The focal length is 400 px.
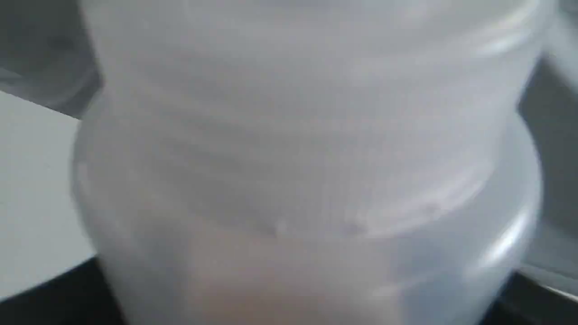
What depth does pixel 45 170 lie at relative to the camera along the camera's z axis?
0.50 metres

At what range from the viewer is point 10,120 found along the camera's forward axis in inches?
21.46

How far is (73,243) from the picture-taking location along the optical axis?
1.417ft

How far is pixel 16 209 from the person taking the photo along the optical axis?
44.7 cm

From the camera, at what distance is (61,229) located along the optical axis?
442 mm

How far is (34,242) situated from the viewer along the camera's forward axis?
423 mm

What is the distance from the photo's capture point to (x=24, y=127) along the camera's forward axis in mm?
543
